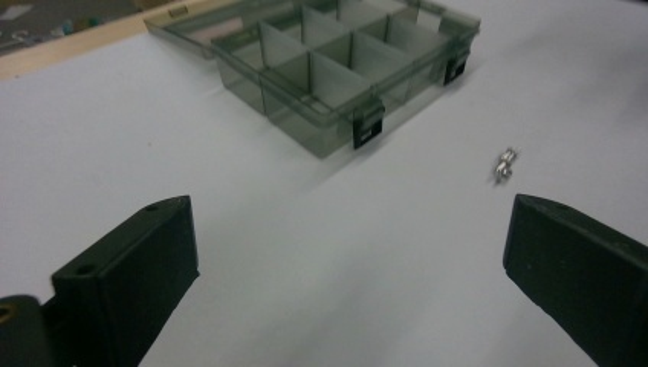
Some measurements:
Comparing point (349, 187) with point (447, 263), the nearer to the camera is point (447, 263).
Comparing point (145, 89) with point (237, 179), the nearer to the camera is point (237, 179).
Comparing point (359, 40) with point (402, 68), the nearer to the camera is point (402, 68).
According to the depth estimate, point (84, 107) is 10.2 inches from the camera.
